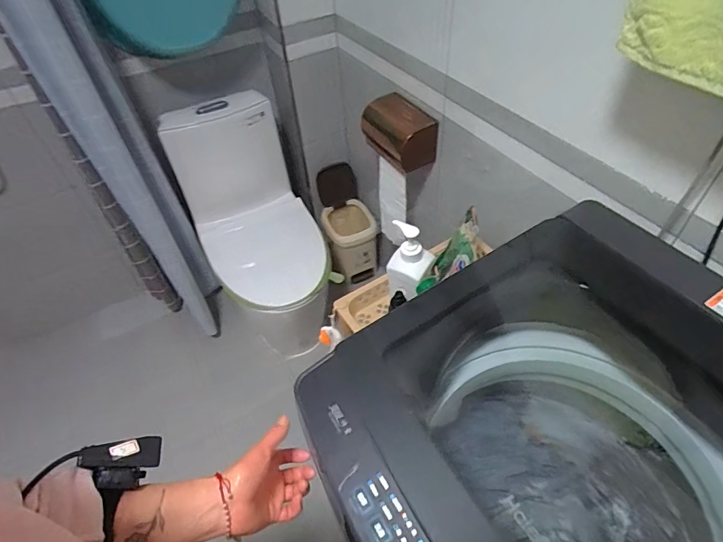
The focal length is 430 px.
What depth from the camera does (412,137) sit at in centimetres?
112.1

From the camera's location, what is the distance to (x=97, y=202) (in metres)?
1.388

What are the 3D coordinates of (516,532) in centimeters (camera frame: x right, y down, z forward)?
(25.7, 43.3, 71.4)

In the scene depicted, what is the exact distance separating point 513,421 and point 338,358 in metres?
0.458

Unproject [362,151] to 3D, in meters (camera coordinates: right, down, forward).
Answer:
(0.005, -0.451, 1.619)

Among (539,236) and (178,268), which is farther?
(178,268)

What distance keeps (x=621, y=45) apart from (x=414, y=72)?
0.681 metres

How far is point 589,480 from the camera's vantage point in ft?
2.486

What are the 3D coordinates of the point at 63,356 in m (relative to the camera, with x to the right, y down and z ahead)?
(-1.222, 0.348, 1.764)

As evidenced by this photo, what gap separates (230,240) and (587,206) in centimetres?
127.4

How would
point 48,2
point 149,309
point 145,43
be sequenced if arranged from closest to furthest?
point 48,2 → point 145,43 → point 149,309

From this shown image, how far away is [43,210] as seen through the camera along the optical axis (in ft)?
4.701

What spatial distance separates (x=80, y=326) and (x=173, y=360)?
0.385 metres

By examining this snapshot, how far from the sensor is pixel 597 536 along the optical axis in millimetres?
706

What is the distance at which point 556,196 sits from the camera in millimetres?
1096

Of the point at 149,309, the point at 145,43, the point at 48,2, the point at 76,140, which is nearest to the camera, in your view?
the point at 48,2

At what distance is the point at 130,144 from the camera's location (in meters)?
1.262

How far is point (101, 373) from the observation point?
1.818 metres

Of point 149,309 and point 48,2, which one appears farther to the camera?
point 149,309

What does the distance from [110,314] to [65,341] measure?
0.204 metres

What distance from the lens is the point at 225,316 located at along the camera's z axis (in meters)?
1.677

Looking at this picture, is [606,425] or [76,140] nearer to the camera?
[606,425]

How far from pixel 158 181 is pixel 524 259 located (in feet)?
4.024
